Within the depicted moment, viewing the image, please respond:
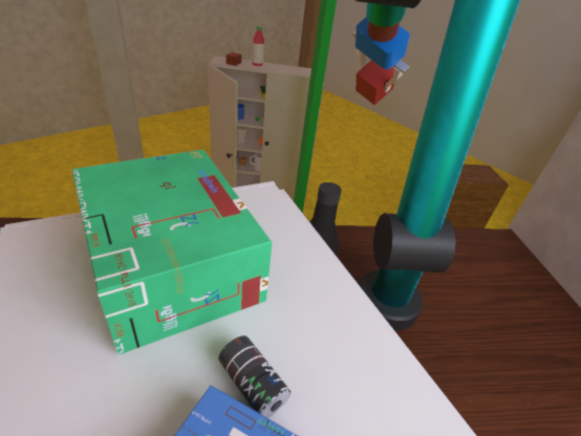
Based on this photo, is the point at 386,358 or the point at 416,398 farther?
the point at 386,358

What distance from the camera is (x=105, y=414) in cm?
23.1

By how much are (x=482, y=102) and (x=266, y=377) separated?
1.266 feet

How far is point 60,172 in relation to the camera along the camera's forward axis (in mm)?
2488

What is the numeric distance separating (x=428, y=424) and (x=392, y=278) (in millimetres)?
315

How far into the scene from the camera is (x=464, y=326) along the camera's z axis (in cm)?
61.3

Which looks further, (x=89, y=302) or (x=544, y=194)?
(x=544, y=194)

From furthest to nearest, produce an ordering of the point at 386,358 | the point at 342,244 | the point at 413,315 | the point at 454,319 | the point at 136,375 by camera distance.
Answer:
the point at 342,244
the point at 454,319
the point at 413,315
the point at 386,358
the point at 136,375

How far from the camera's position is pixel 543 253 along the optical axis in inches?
30.04

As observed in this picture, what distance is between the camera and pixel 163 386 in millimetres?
249

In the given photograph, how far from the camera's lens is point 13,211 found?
2129 millimetres

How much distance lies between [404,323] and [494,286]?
246 mm

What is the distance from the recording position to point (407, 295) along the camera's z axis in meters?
0.569

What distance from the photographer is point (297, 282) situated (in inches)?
13.29

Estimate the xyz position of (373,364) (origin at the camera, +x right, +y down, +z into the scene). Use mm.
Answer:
(64, 113, 279)

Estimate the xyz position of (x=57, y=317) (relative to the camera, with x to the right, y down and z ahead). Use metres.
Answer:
(-0.181, 0.077, 0.283)

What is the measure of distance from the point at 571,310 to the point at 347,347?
60.8 cm

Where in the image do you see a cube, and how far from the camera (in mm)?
[373, 82], 747 mm

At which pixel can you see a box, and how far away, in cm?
(169,245), 25.8 cm

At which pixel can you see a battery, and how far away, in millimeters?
[254,376], 235 millimeters
